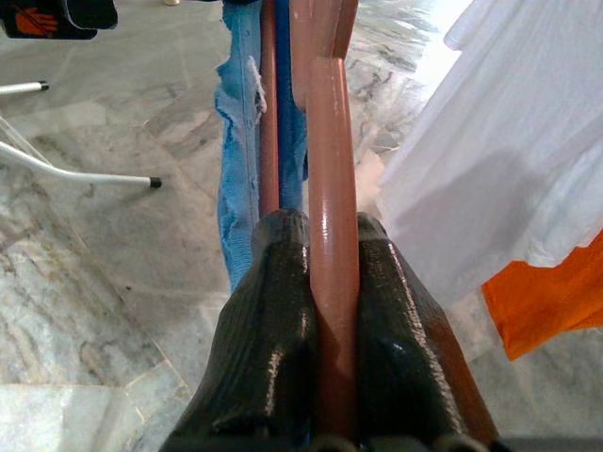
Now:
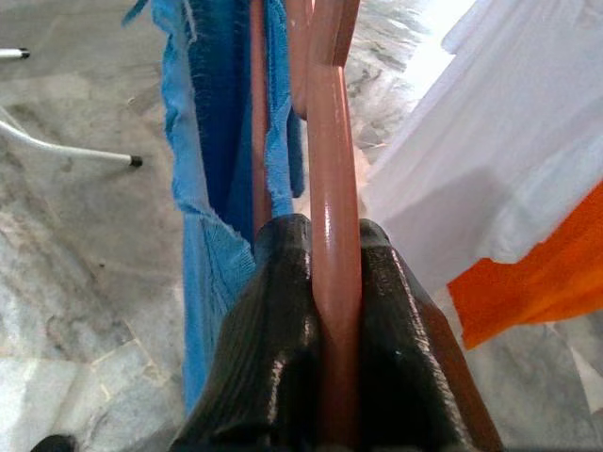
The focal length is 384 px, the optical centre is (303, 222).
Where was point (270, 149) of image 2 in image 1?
moved
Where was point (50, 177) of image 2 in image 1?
[74, 204]
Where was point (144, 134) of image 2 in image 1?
[162, 155]
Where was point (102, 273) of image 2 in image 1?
[129, 296]
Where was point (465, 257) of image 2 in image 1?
[496, 259]
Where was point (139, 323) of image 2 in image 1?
[169, 344]
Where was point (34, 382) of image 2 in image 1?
[70, 408]
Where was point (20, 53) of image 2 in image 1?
[39, 85]
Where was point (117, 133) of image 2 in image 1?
[135, 156]
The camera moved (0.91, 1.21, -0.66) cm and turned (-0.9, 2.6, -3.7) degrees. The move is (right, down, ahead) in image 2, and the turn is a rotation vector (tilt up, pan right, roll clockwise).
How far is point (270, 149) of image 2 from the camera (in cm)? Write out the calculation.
In image 1: it moved, so can't triangulate
Estimated depth ≈ 11.2 cm
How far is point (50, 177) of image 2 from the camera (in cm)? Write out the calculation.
In image 1: (74, 204)
Lens distortion: small
With the camera's turn undone = (74, 204) rotated by (0.9, -2.6, 3.7) degrees = (51, 182)
Shift in y = 182 − 177 = 5 px, too small to triangulate
Estimated depth ≈ 93.7 cm
